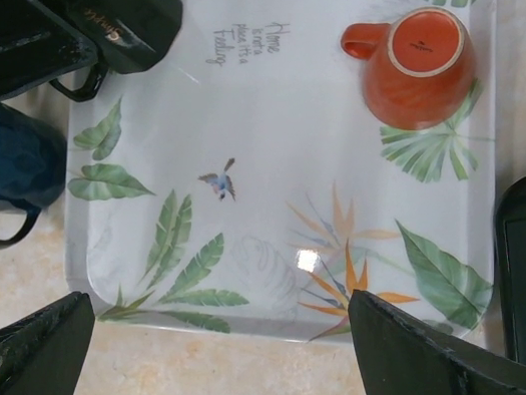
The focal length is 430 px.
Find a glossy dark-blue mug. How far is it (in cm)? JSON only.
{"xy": [2, 139], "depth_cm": 30.7}
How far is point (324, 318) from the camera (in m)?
0.294
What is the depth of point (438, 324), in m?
0.271
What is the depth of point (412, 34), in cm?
23.1
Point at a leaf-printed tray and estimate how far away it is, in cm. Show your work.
Location: (258, 203)
Edges: (69, 166), (493, 170)
Size in the image = sqrt((493 - 69)^2 + (170 - 166)^2) = 424 px
Actual size: about 30.8 cm
Depth = focal length * actual size / size in the image = 430 * 30.8 / 424 = 31.2 cm
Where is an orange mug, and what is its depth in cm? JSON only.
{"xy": [418, 54], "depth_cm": 23.0}
